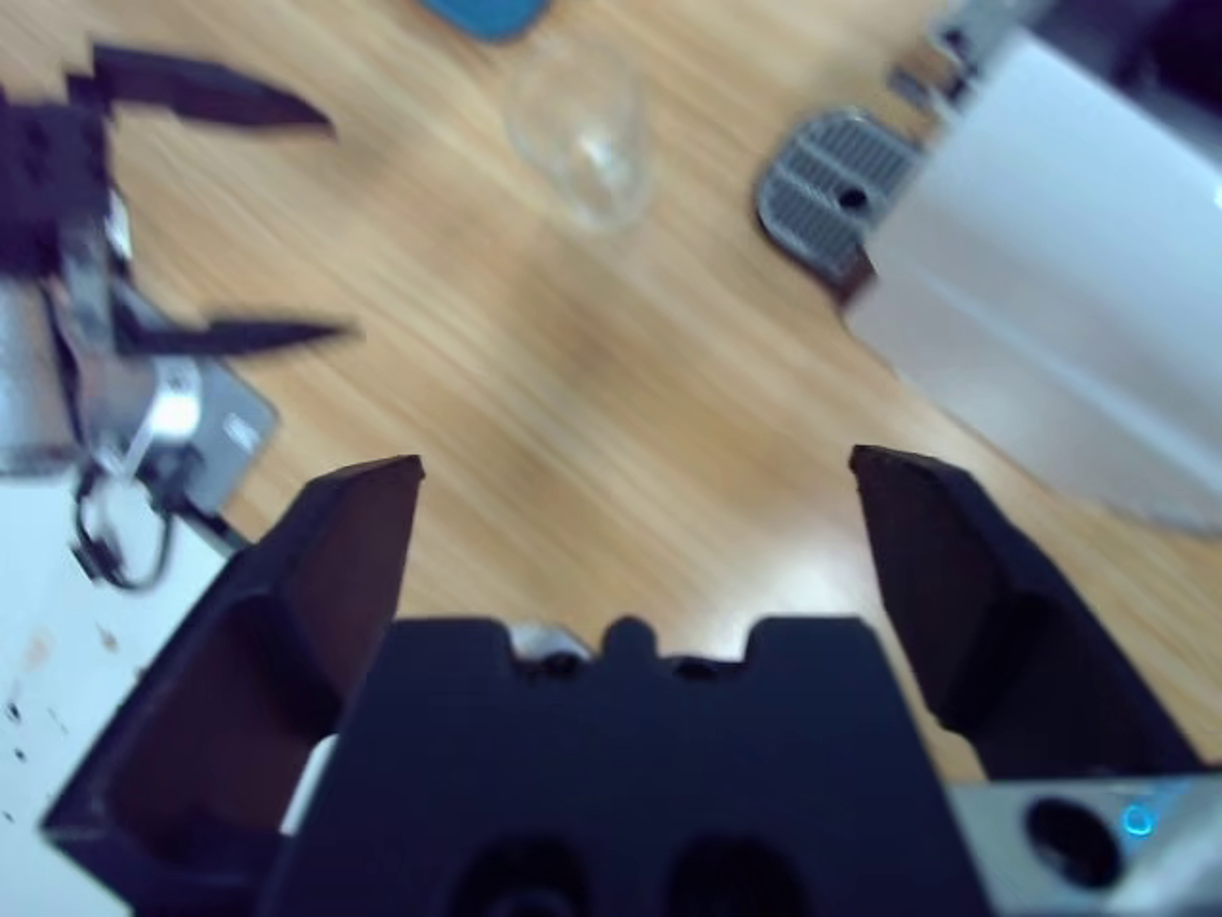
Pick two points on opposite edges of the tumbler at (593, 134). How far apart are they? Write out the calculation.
Real span ≈ 11.5 cm
Endpoints: (533, 55), (639, 195)
Span in pixels = √((639 − 533)² + (195 − 55)²) = 176 px
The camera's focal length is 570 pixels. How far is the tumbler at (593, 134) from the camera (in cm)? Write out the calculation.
Distance = focal length × real span / span in pixels = 570 × 11.5 / 176 = 37.2 cm
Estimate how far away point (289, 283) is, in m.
0.42
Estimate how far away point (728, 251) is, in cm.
37.1
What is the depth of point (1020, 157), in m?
0.16
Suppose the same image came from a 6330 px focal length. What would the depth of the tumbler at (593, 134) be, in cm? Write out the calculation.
Distance = focal length × real span / span in pixels = 6330 × 11.5 / 176 = 413.6 cm
